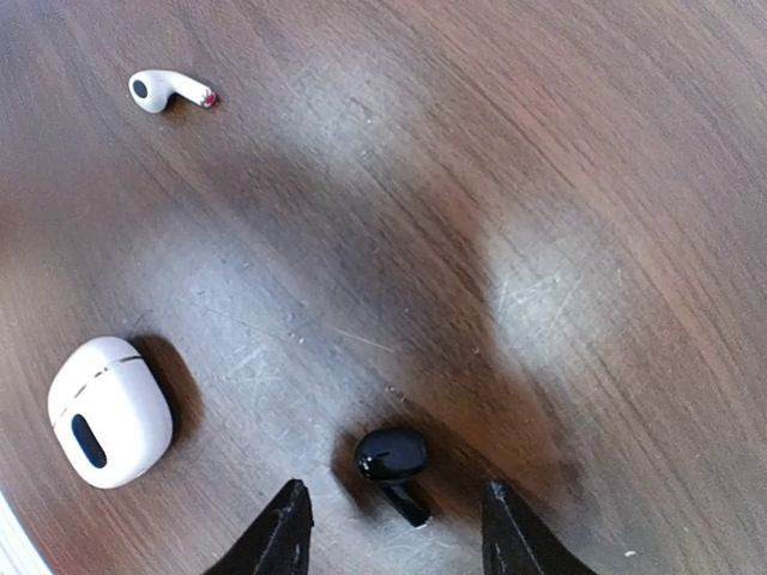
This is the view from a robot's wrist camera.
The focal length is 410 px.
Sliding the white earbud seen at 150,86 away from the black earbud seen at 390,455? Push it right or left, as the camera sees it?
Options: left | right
left
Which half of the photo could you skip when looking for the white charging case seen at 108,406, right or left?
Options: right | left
right
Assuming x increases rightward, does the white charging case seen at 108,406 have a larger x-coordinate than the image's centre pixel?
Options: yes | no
no
